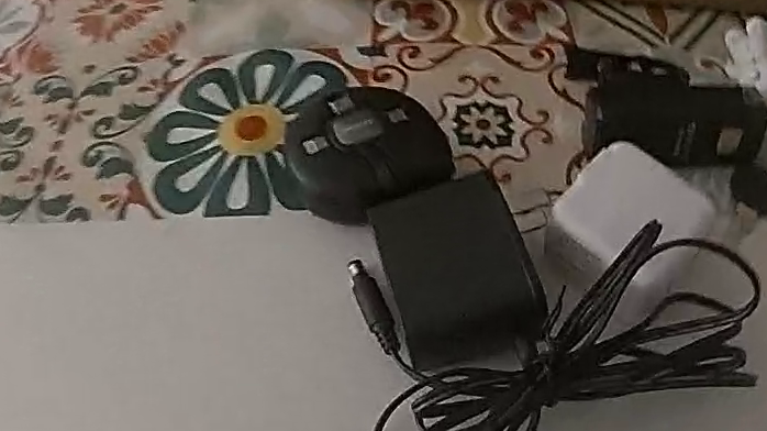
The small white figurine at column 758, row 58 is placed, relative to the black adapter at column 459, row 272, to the right in this shot.
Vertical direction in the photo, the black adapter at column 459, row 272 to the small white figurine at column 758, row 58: up.
